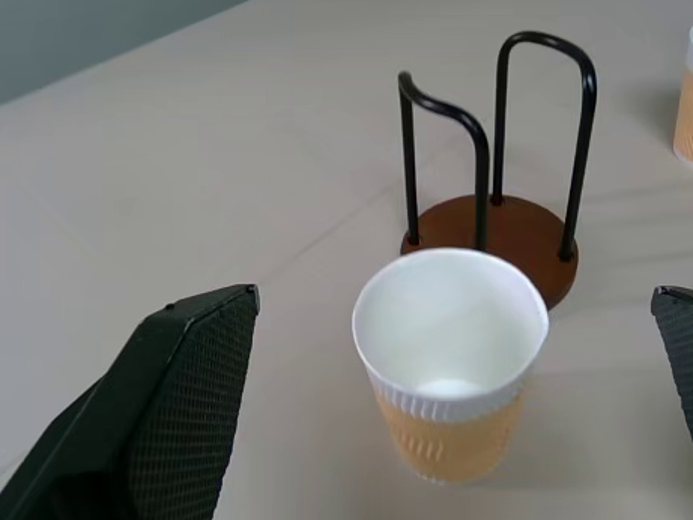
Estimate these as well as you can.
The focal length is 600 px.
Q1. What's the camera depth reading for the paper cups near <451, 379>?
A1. 28.1 centimetres

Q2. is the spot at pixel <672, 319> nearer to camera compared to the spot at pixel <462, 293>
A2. yes

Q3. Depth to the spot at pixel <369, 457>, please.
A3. 27.8 centimetres

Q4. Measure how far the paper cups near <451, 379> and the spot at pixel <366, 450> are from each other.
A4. 5.3 centimetres

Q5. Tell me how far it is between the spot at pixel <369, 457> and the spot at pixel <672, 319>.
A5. 20.6 centimetres

